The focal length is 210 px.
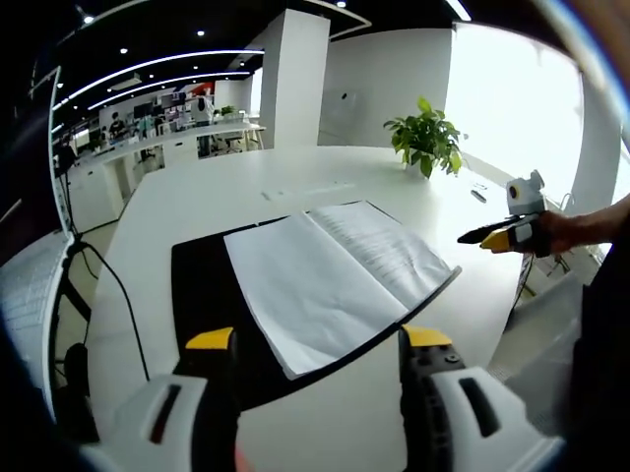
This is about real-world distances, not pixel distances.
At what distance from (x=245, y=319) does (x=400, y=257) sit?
10.97 inches

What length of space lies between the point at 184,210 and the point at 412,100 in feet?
9.344

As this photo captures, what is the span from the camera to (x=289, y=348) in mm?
214

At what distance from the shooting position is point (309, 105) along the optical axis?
2593 mm

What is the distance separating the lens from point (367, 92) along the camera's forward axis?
2564 millimetres

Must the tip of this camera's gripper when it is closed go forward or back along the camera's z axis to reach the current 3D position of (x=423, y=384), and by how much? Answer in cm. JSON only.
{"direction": "back", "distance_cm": 6.4}

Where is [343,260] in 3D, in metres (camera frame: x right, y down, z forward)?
(0.042, 0.040, 0.342)

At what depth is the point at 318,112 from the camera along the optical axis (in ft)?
8.990

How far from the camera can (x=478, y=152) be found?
1691 mm

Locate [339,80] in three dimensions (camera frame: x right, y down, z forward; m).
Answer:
(0.367, -2.718, 2.861)

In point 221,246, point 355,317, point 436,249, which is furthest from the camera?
point 436,249

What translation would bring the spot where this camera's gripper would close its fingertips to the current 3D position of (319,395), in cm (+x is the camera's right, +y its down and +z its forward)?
(-0.2, 11.0, 5.6)

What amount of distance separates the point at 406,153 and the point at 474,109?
190.4 centimetres

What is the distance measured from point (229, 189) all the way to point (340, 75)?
354.8cm

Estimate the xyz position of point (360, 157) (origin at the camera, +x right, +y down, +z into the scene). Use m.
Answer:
(0.227, -0.416, 1.033)

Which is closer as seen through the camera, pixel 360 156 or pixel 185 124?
pixel 360 156

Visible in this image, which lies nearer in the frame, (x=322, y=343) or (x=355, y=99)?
(x=322, y=343)

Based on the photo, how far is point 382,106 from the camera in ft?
8.093

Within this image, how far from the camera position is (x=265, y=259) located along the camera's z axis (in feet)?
1.108

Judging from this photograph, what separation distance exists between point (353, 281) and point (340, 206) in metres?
0.241

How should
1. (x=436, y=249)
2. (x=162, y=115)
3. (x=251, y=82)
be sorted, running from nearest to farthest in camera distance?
(x=436, y=249), (x=162, y=115), (x=251, y=82)

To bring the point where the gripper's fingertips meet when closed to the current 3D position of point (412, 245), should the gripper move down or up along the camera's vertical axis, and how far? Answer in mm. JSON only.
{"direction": "up", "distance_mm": 40}

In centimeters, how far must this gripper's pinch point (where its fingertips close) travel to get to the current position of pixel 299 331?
13.5

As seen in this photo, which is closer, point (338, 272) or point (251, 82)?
point (338, 272)

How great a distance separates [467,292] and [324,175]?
58.2 centimetres

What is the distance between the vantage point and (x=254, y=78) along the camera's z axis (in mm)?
5065

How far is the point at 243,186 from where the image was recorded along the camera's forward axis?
0.591 m
